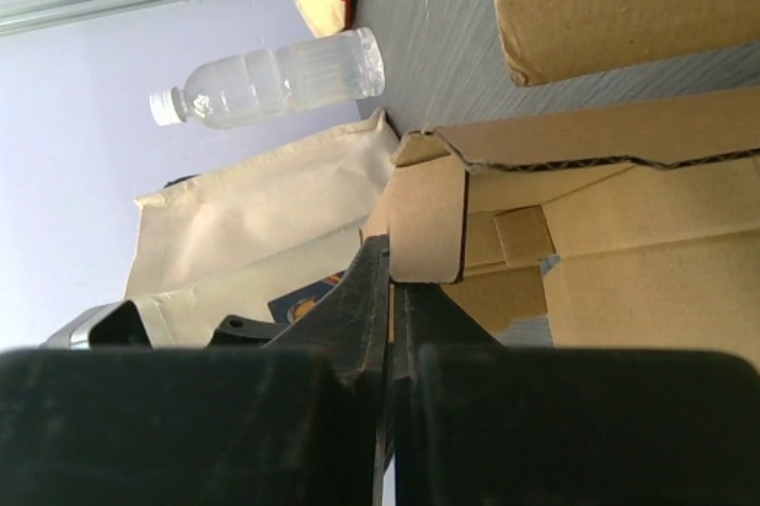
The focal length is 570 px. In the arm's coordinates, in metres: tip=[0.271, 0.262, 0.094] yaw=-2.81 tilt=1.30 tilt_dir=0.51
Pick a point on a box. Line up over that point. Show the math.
Box: pixel (657, 199)
Spot straight below the gripper: (658, 189)
Offset right in the picture ≈ 0.002 m
Offset up in the picture ≈ -0.003 m
Picture right, in the arm's axes = (cos(yaw), sin(yaw)) = (cos(-2.81), sin(-2.81)) = (-0.946, -0.326)
Picture up, in the arm's axes = (-sin(yaw), cos(yaw)) = (0.326, -0.946)
Move = offset right × picture right + offset up × picture up = 0.002 × (-0.946, -0.326) + (-0.003) × (0.326, -0.946) = (-0.003, 0.002) m
New position = tip + move = (0.271, 0.262) + (-0.003, 0.002) = (0.268, 0.264) m
Length of the move = √((-0.003)² + 0.002²) = 0.004 m
Lined up before the move (within 0.02 m)? 0.004 < 0.02, so yes
